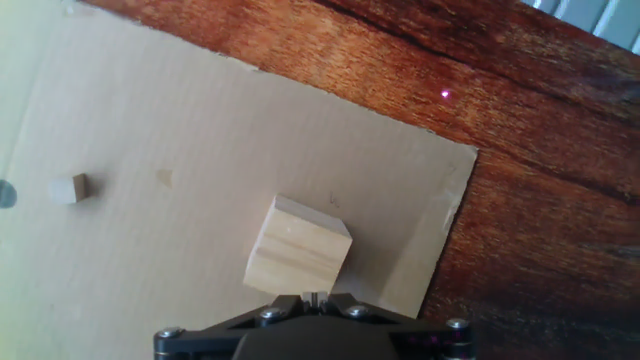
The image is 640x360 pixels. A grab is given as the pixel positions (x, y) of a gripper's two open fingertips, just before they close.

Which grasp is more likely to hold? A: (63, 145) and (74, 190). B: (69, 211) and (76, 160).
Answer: B

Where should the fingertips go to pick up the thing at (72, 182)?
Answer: [[42, 187], [100, 185]]

